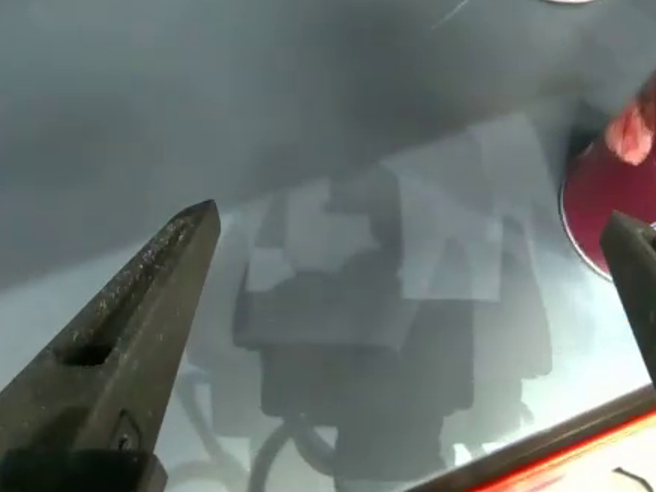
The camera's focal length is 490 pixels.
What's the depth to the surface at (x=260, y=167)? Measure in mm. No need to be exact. 206 millimeters from the camera.
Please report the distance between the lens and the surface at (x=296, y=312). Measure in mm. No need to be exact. The surface at (x=296, y=312) sits about 186 millimeters away.
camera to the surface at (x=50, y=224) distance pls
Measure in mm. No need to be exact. Approximately 204 millimeters.
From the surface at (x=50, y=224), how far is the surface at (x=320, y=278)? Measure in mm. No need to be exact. roughly 111 millimeters
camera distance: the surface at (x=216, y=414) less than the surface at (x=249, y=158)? yep
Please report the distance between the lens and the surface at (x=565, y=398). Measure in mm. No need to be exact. About 171 millimeters from the camera.
